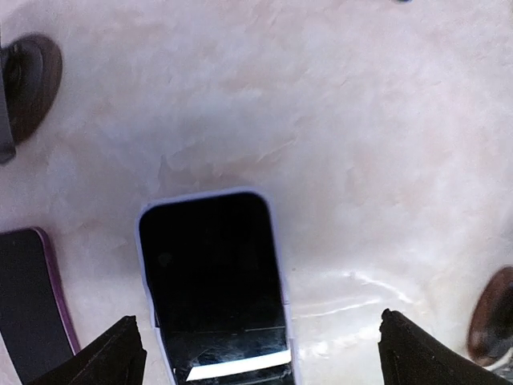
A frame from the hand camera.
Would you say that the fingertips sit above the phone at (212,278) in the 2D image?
No.
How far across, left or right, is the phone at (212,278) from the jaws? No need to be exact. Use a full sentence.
Laterally, the phone at (212,278) lies away from the gripper tips by 1in left.
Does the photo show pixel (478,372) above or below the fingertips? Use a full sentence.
Pixel (478,372) appears below the fingertips in the photo.
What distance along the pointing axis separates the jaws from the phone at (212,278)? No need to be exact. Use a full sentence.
The fingertips would come level with the phone at (212,278) after a forward move of 2in.
